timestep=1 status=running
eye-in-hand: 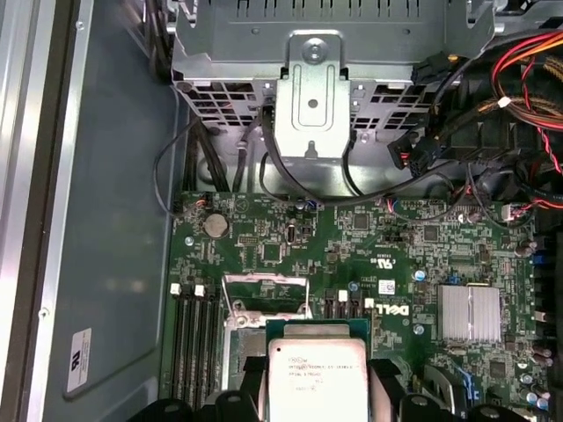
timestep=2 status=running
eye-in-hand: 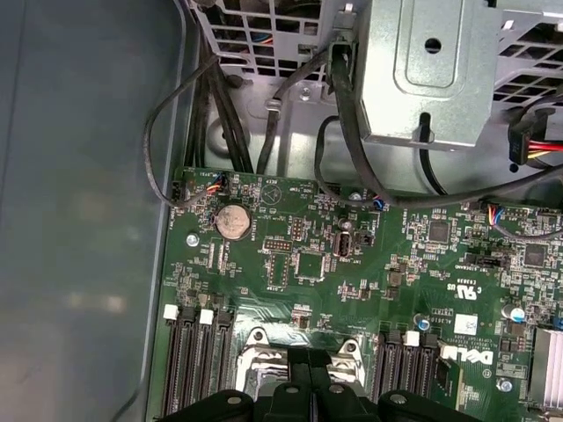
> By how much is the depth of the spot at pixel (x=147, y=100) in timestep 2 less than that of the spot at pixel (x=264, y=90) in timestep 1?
7.6 cm.
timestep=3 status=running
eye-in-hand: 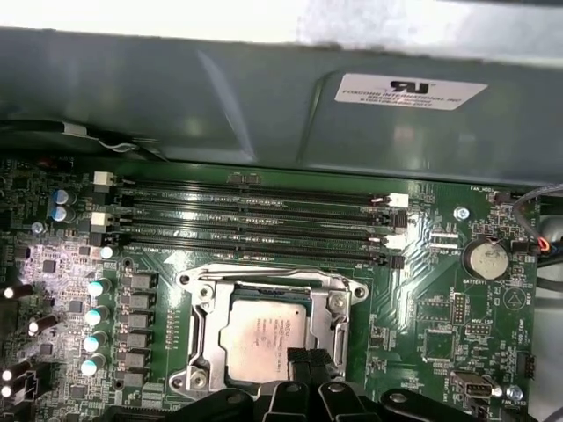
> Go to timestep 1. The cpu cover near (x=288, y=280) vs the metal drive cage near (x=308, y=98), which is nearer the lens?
The metal drive cage.
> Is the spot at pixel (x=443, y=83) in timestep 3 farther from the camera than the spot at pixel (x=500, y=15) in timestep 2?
No.
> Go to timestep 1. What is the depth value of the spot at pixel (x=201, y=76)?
About 23.4 cm.
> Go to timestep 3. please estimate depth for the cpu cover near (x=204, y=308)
About 18.5 cm.
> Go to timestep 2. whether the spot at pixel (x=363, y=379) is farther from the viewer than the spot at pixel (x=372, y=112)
Yes.
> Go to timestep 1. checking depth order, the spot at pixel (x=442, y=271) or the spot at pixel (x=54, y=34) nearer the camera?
The spot at pixel (x=54, y=34).
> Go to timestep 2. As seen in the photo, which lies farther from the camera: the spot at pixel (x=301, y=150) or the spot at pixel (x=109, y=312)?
The spot at pixel (x=301, y=150).
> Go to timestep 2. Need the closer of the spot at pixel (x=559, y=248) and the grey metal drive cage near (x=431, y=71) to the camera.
The grey metal drive cage near (x=431, y=71).
